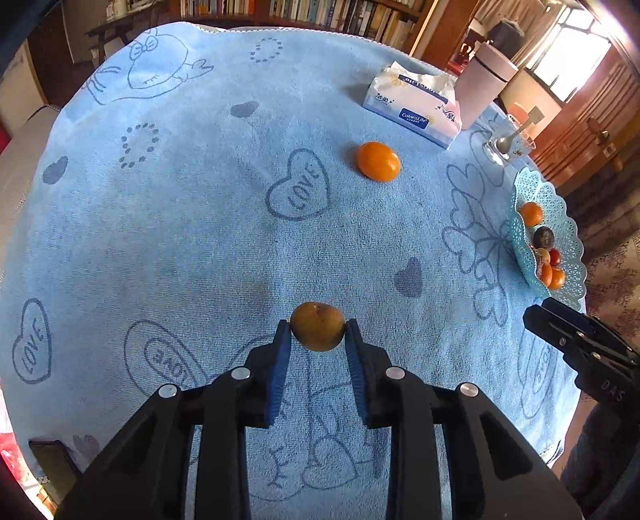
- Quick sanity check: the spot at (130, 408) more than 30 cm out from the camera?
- No.
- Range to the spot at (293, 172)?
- Around 21.6 cm.
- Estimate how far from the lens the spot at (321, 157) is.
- Around 22.7 cm.
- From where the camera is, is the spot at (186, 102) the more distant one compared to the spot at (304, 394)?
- Yes.
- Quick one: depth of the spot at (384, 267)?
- Around 20.6 cm.
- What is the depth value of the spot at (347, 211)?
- Around 21.5 cm.
